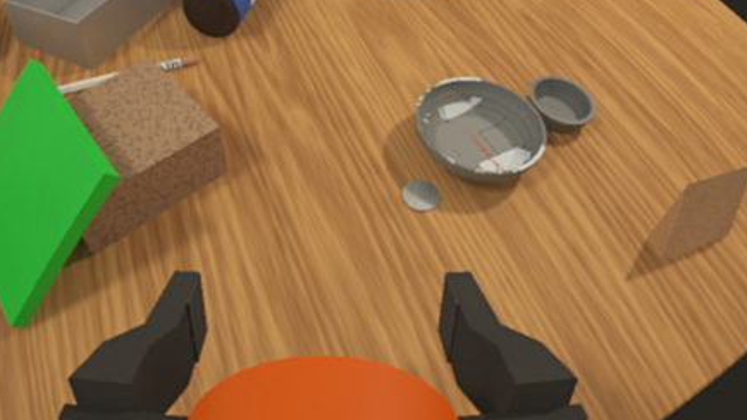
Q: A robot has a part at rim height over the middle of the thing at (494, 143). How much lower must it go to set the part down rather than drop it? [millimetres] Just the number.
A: 23
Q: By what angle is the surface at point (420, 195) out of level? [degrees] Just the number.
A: 0
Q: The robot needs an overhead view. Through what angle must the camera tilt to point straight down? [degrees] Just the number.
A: 37
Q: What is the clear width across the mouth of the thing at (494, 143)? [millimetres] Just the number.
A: 88
